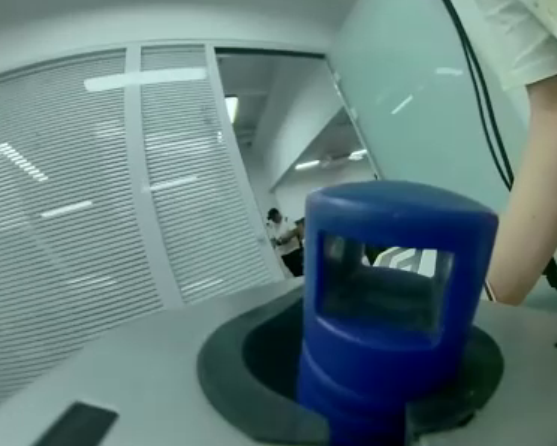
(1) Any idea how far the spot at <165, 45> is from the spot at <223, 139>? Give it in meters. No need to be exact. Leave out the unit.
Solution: 0.74
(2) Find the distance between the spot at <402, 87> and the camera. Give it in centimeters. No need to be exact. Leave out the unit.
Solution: 103
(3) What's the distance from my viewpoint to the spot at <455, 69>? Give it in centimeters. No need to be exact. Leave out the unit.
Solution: 73
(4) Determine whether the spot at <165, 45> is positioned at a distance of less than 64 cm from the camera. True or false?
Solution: False
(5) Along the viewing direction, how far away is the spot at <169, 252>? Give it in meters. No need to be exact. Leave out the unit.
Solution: 1.02
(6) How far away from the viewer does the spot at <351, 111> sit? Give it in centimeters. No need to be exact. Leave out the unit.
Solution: 151
